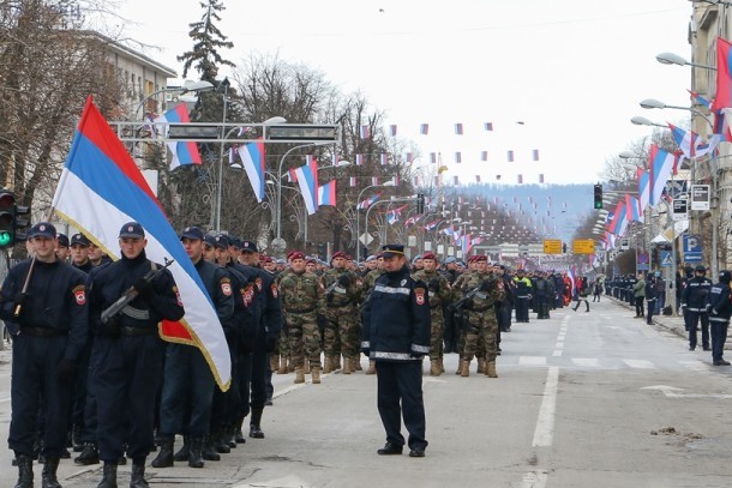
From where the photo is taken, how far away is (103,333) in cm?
1216

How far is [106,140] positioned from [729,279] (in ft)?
68.9

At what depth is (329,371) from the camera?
1103 inches

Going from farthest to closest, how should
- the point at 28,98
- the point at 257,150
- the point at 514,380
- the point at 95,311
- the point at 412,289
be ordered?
the point at 257,150, the point at 28,98, the point at 514,380, the point at 412,289, the point at 95,311

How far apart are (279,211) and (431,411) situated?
51809mm

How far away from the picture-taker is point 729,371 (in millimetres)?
30632

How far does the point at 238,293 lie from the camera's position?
15150mm

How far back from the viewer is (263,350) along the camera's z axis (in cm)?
1654

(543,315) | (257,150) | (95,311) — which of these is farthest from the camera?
(543,315)

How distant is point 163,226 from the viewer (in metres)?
13.1

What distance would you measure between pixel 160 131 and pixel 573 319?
22284mm

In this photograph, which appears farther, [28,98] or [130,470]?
[28,98]

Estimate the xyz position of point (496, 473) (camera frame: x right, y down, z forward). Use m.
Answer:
(1.08, 1.91, 13.82)

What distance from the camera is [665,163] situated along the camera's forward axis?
4939 centimetres

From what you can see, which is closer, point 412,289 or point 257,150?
point 412,289

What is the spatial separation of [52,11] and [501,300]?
671 inches

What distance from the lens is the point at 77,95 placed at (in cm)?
4098

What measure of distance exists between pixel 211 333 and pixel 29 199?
32504 millimetres

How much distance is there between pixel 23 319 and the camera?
477 inches

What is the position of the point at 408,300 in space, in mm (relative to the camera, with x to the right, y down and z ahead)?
(390, 516, 15123)

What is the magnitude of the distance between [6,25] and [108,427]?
93.8ft

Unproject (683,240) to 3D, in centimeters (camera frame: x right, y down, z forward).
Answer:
(1107, -13, 5771)

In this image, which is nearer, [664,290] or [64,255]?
[64,255]
